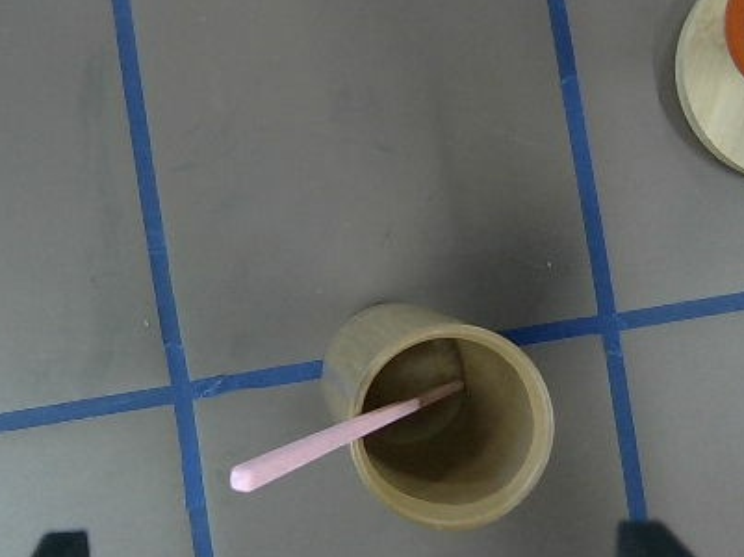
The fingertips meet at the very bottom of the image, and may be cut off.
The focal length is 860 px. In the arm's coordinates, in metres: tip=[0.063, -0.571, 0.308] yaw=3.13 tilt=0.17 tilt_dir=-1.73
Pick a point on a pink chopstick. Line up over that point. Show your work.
Pink chopstick: at (282, 461)
Spot straight below the gripper: (311, 435)
Offset right in the image ≈ -0.010 m
Offset up in the image ≈ -0.005 m
Image right, in the arm's axes = (cos(yaw), sin(yaw)) = (cos(3.13), sin(3.13)) = (-1.000, 0.012)
Image up, in the arm's axes = (-sin(yaw), cos(yaw)) = (-0.012, -1.000)
Move = offset right * image right + offset up * image up = -0.010 * (-1.000, 0.012) + (-0.005) * (-0.012, -1.000) = (0.010, 0.005) m
New position = tip + move = (0.063, -0.571) + (0.010, 0.005) = (0.073, -0.566) m
Distance to move = sqrt(0.010^2 + 0.005^2) = 0.011 m
Already lined up (within 0.02 m)? 0.011 < 0.02, so yes
